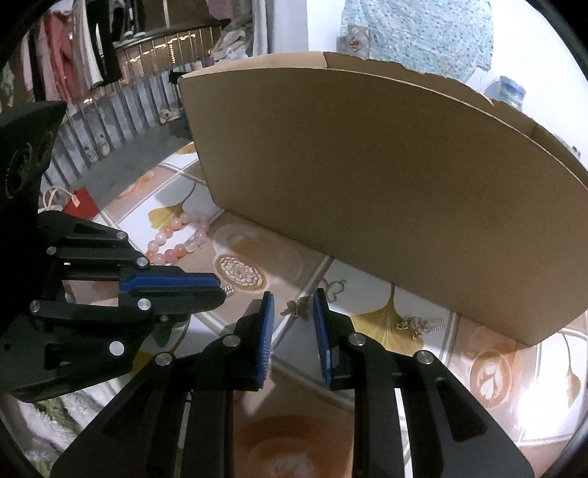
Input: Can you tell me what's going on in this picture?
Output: A black gripper reaches over a patterned, tile-like surface scattered with small trinkets, with a large brown cardboard box standing behind them.
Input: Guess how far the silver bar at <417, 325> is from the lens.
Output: approx. 115 mm
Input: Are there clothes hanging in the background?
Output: Yes, at the upper left.
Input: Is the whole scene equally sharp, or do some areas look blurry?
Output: The middle of the scene is fairly clear, while the background at the upper left looks softer.
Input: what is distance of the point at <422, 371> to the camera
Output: approx. 58 mm
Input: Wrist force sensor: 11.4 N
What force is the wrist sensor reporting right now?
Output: The wrist force sensor reads 11.4 N.
